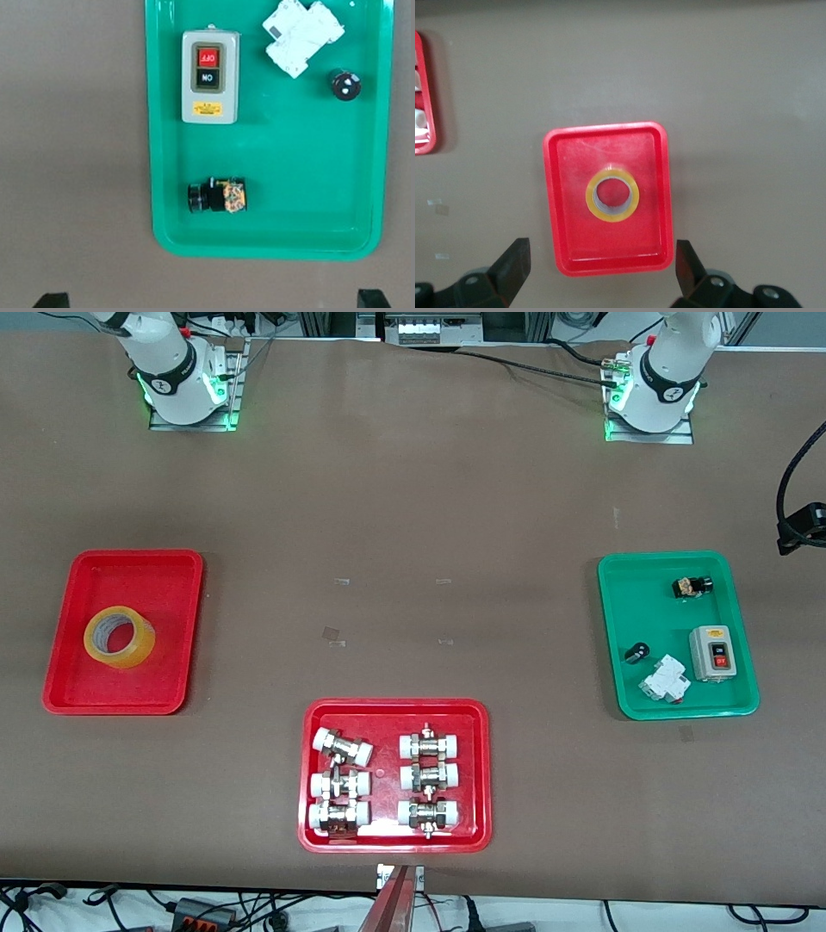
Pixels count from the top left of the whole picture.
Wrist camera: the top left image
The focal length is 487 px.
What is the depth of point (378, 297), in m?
0.139
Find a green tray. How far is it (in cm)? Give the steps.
Position in the image: (270, 224)
Edge pixels: (148, 109), (389, 113)
Size in the image = √((389 − 148)² + (113 − 109)²) = 241 px
Actual size ≈ 26.3 cm
Depth = focal length × actual size / size in the image = 487 × 26.3 / 241 = 53.1 cm
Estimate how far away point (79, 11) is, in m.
0.552
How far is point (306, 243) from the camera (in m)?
0.573
